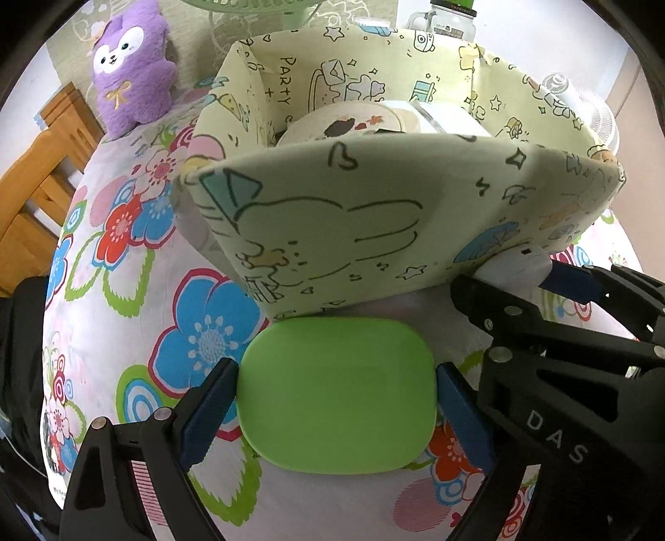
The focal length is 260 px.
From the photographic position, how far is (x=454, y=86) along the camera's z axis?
14.0cm

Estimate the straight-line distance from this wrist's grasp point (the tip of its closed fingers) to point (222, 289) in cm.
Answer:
7.3

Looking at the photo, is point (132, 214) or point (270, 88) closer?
point (270, 88)

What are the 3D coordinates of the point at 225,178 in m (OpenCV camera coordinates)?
(-0.019, -0.020, 0.039)

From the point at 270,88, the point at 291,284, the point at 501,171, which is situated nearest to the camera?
the point at 501,171

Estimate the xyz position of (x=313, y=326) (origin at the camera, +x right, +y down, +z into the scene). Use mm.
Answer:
(-9, 16, 112)

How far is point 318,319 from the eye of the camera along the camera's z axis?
11.4cm

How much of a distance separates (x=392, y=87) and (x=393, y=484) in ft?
0.819

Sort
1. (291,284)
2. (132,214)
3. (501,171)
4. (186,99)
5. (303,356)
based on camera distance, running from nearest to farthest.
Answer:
1. (501,171)
2. (291,284)
3. (303,356)
4. (132,214)
5. (186,99)

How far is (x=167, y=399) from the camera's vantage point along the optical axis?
0.111m

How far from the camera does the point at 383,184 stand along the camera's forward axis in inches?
1.90

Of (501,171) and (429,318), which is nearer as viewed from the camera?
(501,171)

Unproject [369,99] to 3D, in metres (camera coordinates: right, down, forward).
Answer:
(0.025, -0.141, 0.148)

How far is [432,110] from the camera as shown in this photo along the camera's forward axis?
0.144 metres

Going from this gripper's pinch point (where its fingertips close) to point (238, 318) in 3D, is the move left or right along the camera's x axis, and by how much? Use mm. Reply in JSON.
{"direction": "left", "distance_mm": 51}

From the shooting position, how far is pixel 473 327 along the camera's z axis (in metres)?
0.126

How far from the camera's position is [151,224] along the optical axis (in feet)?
0.503

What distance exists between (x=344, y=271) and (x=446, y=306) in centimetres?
7.6

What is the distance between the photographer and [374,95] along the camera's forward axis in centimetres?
14.6

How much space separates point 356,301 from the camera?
0.118 metres

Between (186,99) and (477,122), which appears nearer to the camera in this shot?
(477,122)

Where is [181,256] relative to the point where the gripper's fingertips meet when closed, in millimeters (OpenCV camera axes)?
(-99, -57, 12)

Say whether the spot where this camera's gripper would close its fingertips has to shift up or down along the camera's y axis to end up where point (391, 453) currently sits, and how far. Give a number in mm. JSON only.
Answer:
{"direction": "down", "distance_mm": 35}

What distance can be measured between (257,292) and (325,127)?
0.099m

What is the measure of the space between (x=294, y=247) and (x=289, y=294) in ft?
0.101

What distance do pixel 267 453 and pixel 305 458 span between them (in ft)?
0.055

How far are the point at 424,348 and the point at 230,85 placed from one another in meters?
0.132
